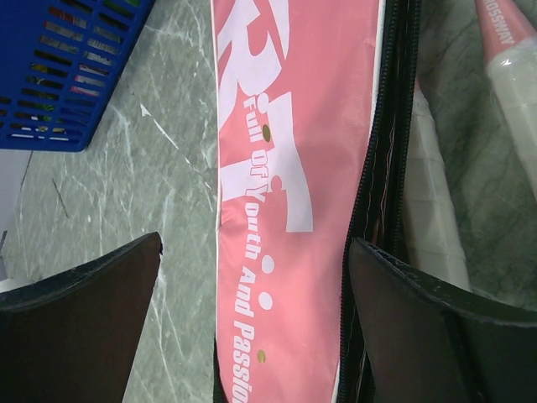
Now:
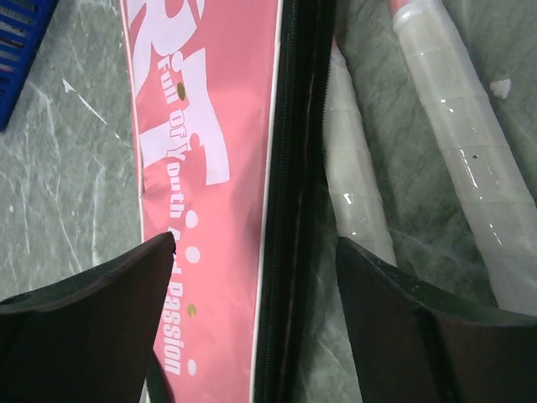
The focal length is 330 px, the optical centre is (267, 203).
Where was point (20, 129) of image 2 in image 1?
[101, 147]
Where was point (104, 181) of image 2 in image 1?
[173, 203]
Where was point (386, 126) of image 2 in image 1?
[472, 175]
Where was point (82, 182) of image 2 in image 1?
[153, 202]
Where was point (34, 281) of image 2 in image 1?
hidden
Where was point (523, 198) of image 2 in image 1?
out of view
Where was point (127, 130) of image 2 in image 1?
[198, 156]
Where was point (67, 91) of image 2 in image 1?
[144, 115]
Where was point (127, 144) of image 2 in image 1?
[196, 170]
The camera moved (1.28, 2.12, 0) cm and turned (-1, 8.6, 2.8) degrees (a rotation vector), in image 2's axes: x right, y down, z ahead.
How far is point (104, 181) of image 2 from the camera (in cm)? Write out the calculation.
In image 1: (173, 203)
Lens distortion: small
Without the rotation = (173, 203) rotated by (1, -8.6, -2.8) degrees = (117, 203)
Shift in y = 203 - 181 = 22 px
Pixels from centre = 203 - 203 = 0 px
Depth = (focal length · move down - pixels from centre · move ahead) / shift = (330 · 2.12 - 0 · 0) / 22 = (699.6 - 0) / 22 = 699.6 / 22 = 31.8 cm
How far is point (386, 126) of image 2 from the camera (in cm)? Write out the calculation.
In image 1: (472, 175)
Lens distortion: small
Without the rotation = (472, 175) rotated by (1, -8.6, -2.8) degrees = (408, 163)
Shift in y = 163 - 126 = 37 px
Pixels from centre = 163 - 203 = -40 px
Depth = (focal length · move down - pixels from centre · move ahead) / shift = (330 · 2.12 - (-40) · 0) / 37 = (699.6 - 0) / 37 = 699.6 / 37 = 18.9 cm
